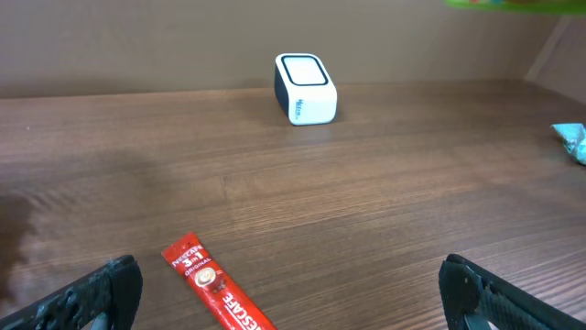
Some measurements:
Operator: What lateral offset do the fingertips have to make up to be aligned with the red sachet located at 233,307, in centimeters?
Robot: It comes to 5 cm to the left.
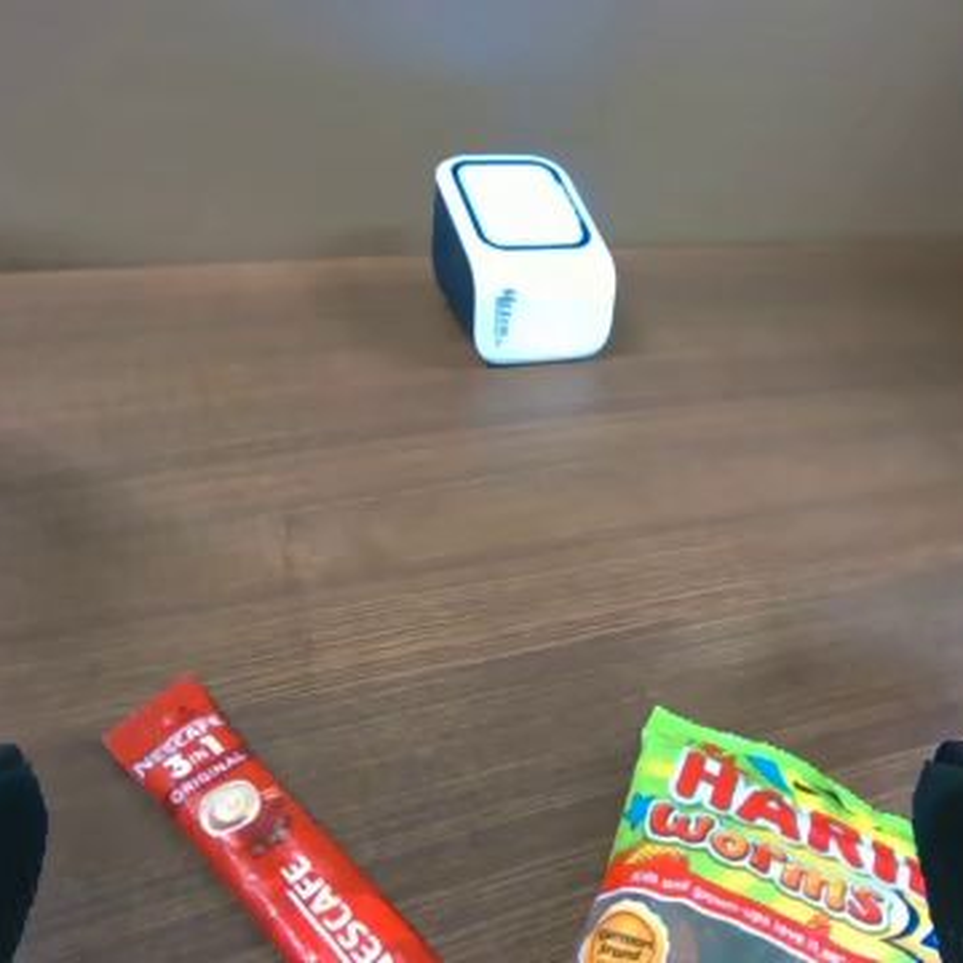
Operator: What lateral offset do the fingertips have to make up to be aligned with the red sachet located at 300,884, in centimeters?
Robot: It comes to 5 cm to the left.
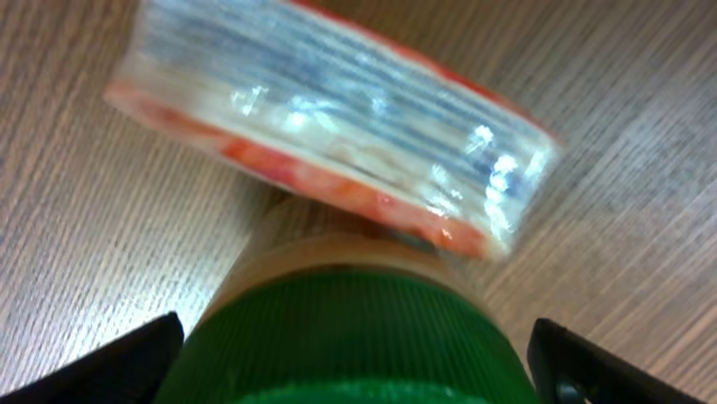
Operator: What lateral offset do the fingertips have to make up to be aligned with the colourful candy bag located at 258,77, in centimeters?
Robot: It comes to 3 cm to the left.
